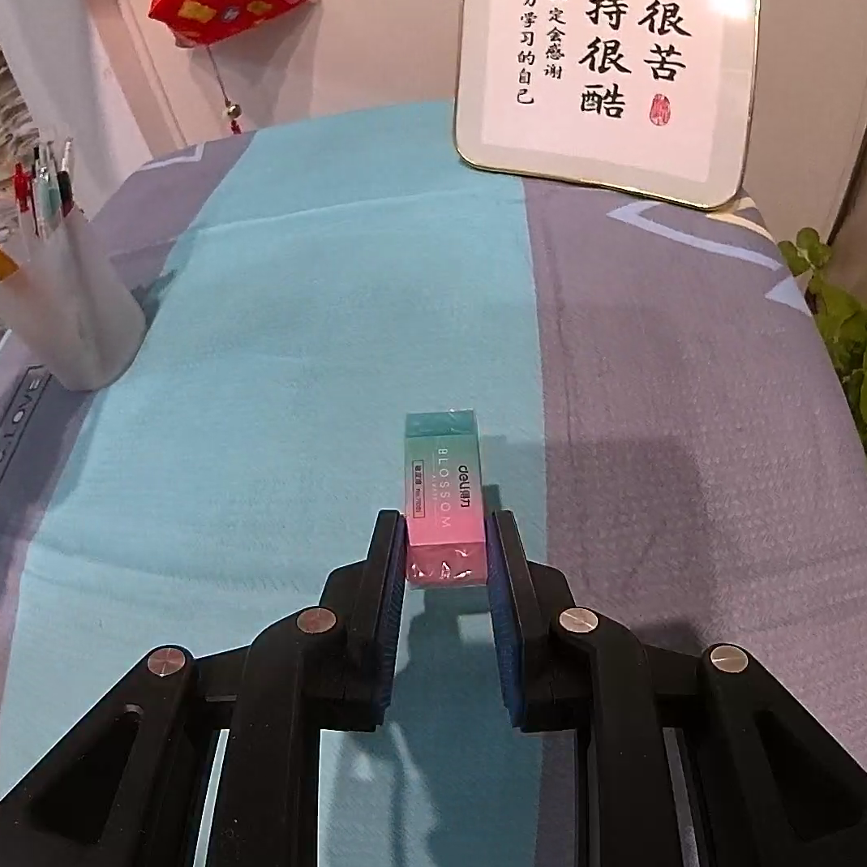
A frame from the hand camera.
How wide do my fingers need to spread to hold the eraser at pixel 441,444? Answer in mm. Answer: 19 millimetres
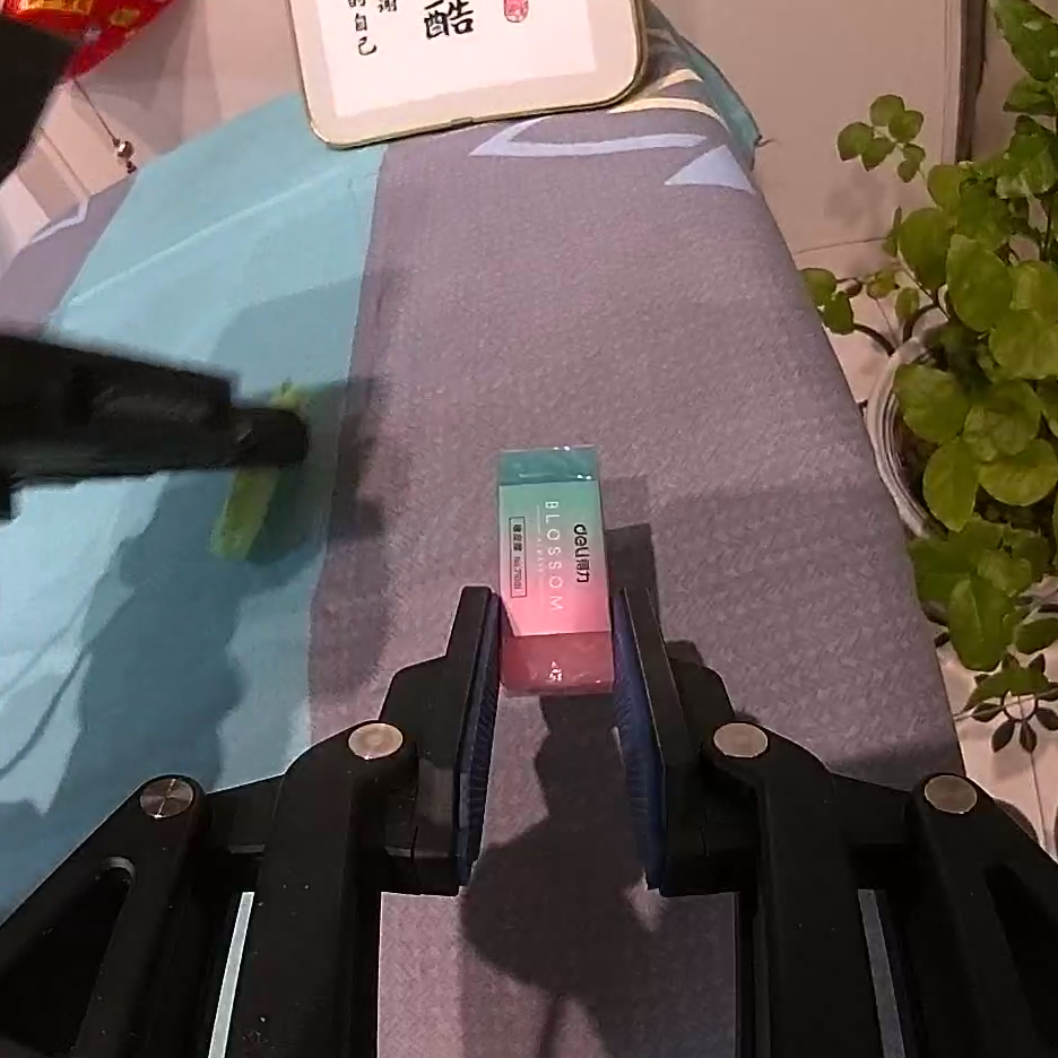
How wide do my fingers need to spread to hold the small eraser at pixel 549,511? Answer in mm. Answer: 20 millimetres
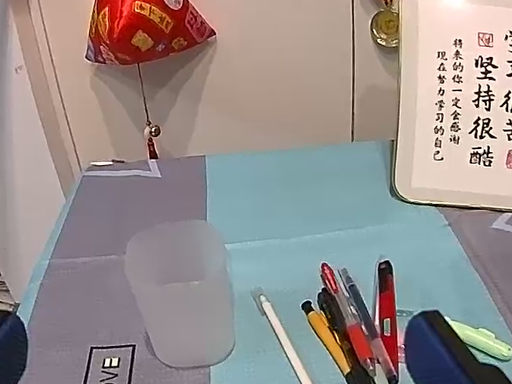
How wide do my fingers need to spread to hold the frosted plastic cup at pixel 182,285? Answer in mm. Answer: 65 millimetres
